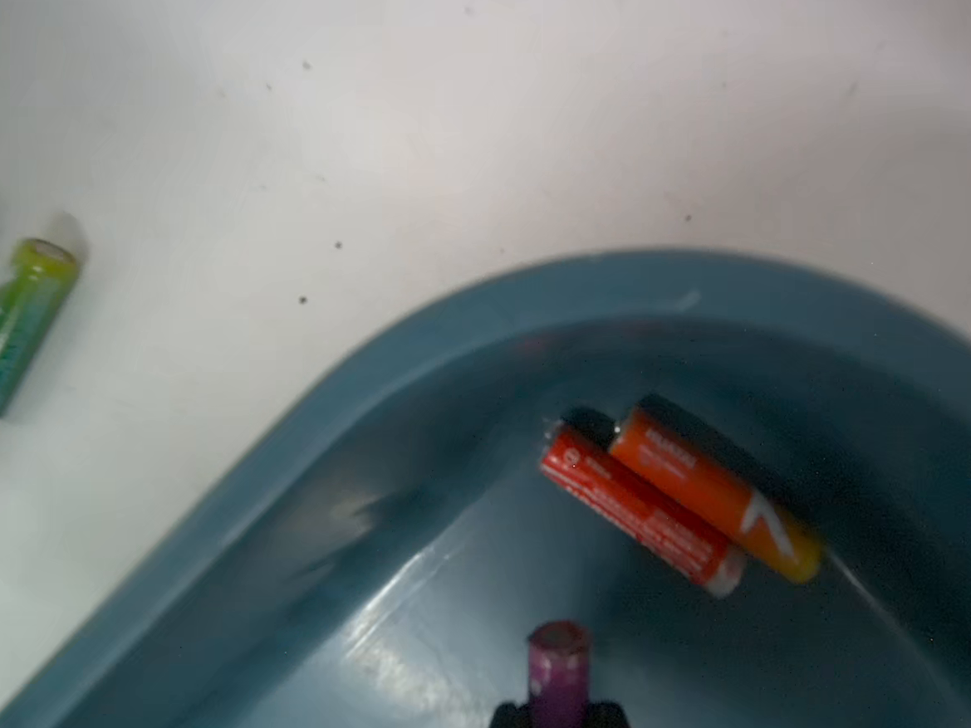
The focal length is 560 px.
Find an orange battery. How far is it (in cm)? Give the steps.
Location: (677, 468)
Edges: (620, 428), (818, 566)
Size in the image = sqrt((818 - 620)^2 + (566 - 428)^2) = 241 px
Physical size ≈ 4.4 cm
Distance = focal length * physical size / size in the image = 560 * 4.4 / 241 = 10.2 cm
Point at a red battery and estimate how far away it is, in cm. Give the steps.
Location: (693, 548)
Edges: (549, 447), (738, 579)
Size in the image = sqrt((738 - 549)^2 + (579 - 447)^2) = 231 px
Physical size ≈ 4.3 cm
Distance = focal length * physical size / size in the image = 560 * 4.3 / 231 = 10.4 cm
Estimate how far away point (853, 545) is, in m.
0.111
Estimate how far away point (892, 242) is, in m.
0.107
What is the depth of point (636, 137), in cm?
10.9
